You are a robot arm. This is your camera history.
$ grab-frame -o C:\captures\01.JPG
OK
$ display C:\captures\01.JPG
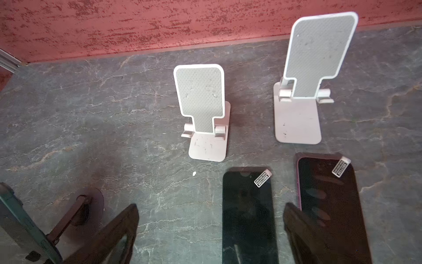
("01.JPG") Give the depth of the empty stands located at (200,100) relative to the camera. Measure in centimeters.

Around 20.4cm.

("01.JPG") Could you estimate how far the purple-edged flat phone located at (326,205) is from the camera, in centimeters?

Around 19.7cm.

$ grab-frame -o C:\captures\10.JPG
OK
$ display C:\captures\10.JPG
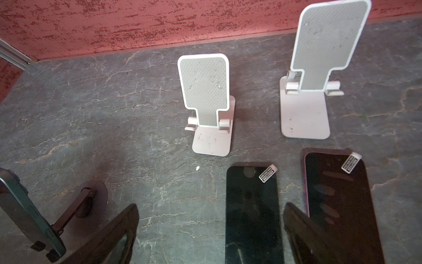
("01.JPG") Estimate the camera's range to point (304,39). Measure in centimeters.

Around 18.0cm.

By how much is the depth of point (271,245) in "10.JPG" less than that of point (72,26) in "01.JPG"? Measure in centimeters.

20.1cm.

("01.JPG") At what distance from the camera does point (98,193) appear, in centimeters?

Around 27.4cm.

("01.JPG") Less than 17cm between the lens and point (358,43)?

No.

